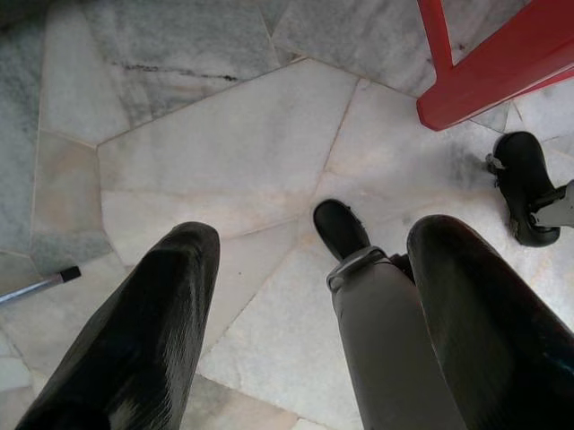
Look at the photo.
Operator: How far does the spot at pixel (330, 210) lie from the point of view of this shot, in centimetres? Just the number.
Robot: 63.2
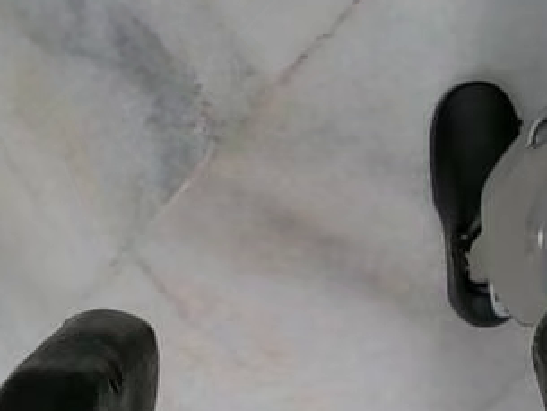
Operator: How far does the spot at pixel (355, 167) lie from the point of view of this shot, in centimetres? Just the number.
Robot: 60.4
